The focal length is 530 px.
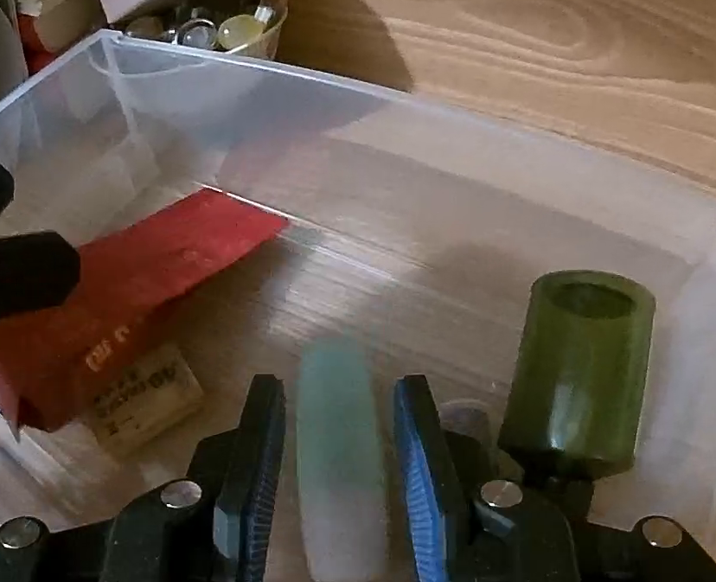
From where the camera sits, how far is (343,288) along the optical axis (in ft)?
0.69

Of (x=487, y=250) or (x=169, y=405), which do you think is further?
(x=487, y=250)

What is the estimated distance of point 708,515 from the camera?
0.269ft

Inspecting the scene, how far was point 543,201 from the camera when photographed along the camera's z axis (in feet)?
0.53

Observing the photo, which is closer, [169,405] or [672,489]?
[672,489]

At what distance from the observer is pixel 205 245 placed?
0.20m

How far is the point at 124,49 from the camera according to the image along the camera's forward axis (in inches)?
7.74

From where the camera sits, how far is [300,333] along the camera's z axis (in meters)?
0.20

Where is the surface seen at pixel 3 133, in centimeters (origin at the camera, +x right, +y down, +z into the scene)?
(-14.0, -6.1, 17.1)

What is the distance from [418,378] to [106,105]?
192mm

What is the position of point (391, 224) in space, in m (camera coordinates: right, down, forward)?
(0.013, -0.026, 0.205)

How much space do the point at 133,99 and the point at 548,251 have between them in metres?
0.19

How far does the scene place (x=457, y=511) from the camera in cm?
7.8

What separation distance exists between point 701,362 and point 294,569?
0.13 m

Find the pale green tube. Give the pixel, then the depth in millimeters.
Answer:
(340, 467), 141 millimeters

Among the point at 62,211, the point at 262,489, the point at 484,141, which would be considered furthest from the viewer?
the point at 62,211

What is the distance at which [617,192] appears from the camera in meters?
0.15

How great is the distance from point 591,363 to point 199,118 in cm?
17.6
